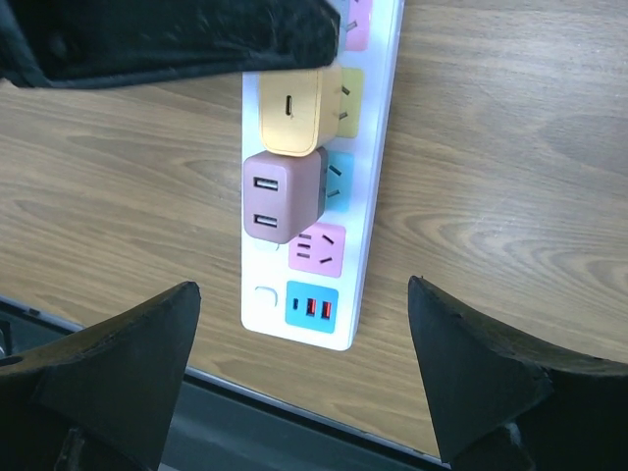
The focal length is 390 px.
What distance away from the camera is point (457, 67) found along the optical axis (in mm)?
204

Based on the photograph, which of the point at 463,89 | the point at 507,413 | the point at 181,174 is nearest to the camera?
the point at 507,413

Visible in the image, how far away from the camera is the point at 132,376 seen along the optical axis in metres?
0.096

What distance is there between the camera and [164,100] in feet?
0.835

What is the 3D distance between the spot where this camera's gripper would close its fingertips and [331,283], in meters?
0.090

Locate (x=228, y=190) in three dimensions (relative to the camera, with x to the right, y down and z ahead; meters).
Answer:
(-0.060, -0.033, 0.267)

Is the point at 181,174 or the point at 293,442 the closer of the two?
the point at 181,174

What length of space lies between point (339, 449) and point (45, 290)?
302 millimetres

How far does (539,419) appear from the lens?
0.062 meters

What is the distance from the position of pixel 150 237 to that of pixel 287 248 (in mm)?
128

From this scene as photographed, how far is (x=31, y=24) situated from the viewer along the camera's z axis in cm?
9.2

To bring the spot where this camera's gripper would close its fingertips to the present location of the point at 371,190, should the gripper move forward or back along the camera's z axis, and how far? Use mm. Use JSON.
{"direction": "forward", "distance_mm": 63}

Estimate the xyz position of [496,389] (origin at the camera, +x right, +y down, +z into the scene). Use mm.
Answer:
(36, 30, 76)

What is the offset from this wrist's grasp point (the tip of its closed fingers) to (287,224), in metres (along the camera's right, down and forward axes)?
(-0.008, -0.026, 0.030)

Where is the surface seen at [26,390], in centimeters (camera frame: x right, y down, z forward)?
(-4.6, 2.4, 6.1)

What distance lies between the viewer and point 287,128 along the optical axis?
0.166 metres

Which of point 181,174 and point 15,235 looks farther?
point 15,235

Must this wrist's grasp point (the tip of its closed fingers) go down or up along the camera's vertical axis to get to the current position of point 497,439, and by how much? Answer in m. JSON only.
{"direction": "down", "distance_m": 0.021}

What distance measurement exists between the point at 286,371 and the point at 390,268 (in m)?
0.128

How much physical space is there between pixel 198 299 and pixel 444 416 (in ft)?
0.318

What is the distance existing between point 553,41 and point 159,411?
233 mm

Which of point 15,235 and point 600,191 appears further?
point 15,235

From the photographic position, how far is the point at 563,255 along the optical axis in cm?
22.6

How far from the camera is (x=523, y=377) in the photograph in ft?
0.217

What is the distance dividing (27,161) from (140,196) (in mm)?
103

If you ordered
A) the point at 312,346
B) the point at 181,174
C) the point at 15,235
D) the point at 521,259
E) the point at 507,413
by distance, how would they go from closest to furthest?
the point at 507,413 → the point at 521,259 → the point at 181,174 → the point at 312,346 → the point at 15,235

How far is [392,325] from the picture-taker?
0.273 meters
